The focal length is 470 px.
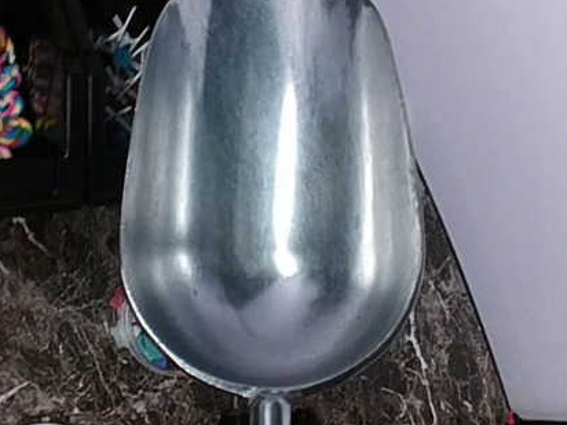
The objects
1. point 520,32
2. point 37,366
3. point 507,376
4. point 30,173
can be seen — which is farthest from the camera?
point 507,376

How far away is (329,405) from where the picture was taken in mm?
455

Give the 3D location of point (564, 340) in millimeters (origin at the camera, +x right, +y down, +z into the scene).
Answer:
(416, 192, 597)

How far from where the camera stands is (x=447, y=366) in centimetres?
59.1

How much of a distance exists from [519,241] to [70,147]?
1.882ft

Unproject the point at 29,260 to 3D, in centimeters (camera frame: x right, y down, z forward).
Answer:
(-18.6, 3.7, 31.1)

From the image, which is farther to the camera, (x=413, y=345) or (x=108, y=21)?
(x=413, y=345)

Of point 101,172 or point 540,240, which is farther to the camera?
point 540,240

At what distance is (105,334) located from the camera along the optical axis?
33.6 cm

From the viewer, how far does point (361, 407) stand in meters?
0.481

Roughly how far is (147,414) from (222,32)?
0.324 meters

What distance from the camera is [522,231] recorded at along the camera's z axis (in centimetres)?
58.2

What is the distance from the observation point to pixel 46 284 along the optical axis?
31.6 centimetres

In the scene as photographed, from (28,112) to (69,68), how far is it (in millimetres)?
90

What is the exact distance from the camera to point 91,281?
0.339 metres

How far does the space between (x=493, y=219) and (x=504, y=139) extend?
0.383 ft

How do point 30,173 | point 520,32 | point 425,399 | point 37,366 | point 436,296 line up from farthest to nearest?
point 436,296 > point 425,399 > point 520,32 > point 37,366 > point 30,173

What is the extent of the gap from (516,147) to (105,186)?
1.640 feet

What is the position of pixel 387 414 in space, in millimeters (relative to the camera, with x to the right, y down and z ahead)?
(121, 234, 504)

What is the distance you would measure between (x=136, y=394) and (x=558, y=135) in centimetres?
52.6

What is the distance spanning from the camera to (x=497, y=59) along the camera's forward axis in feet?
1.671

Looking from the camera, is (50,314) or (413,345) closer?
(50,314)

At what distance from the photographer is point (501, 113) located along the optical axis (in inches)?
21.12
